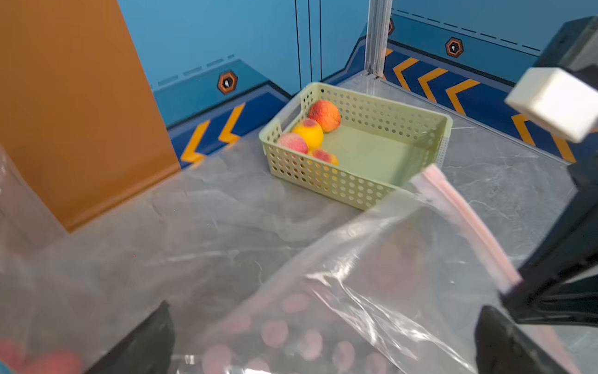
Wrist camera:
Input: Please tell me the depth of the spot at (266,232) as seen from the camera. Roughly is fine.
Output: It's about 50 centimeters away.
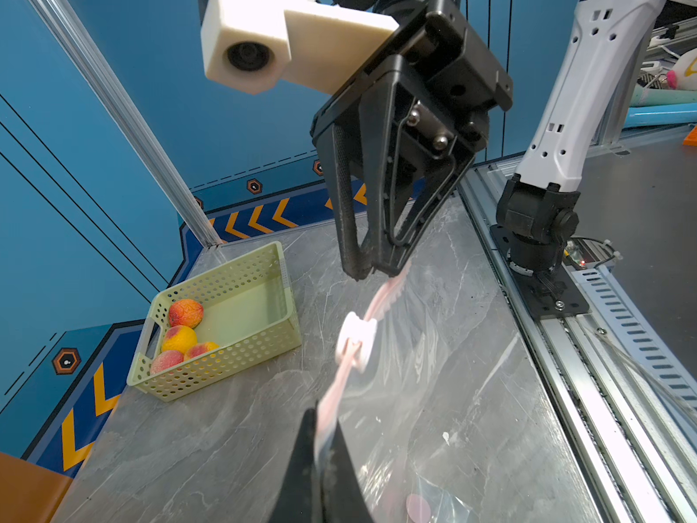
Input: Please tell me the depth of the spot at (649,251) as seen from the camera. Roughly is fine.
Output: It's about 48 centimeters away.
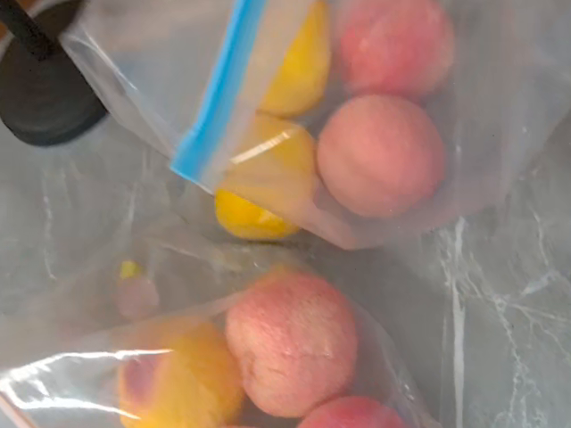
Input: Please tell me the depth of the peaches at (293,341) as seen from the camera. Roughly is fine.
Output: It's about 28 centimeters away.
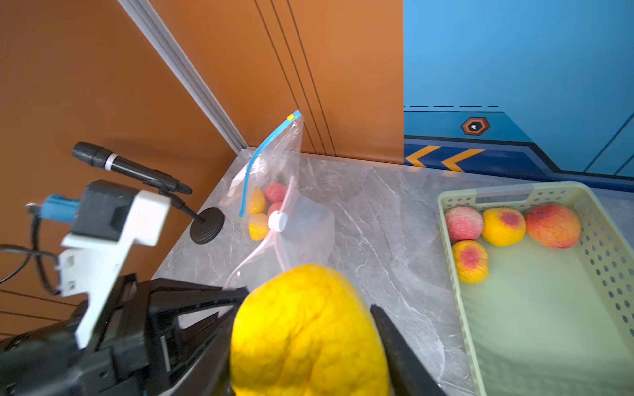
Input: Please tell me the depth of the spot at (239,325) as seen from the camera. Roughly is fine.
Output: It's about 7 centimeters away.
